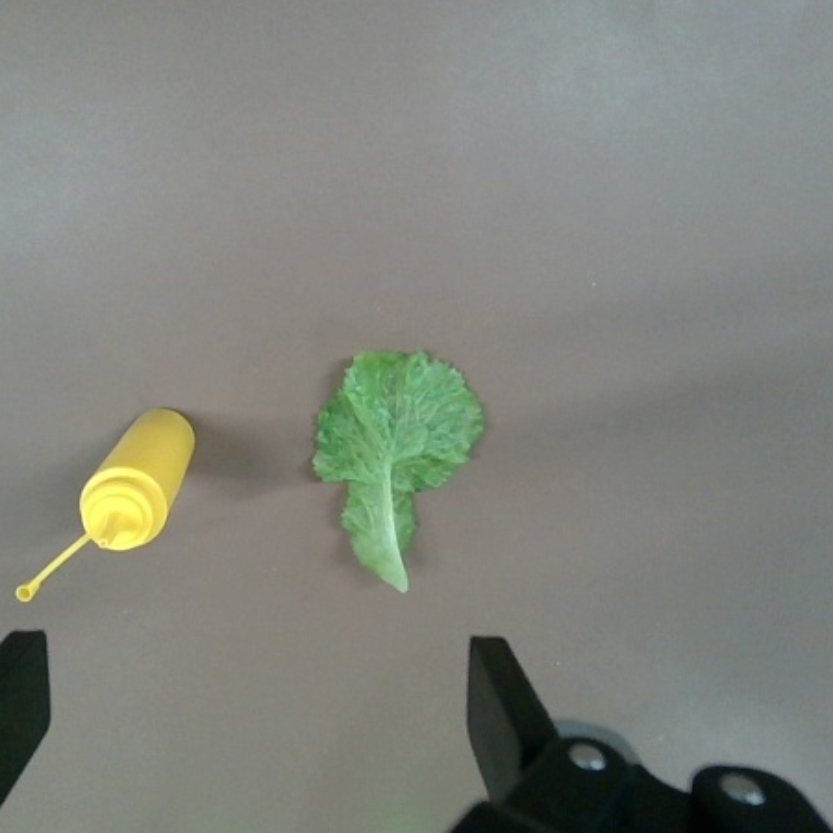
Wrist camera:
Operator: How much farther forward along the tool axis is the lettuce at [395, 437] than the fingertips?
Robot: 344 millimeters
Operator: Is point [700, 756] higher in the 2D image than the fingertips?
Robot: No
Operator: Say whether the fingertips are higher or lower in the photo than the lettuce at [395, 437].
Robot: Lower
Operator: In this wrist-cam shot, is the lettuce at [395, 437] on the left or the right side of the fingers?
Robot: Right
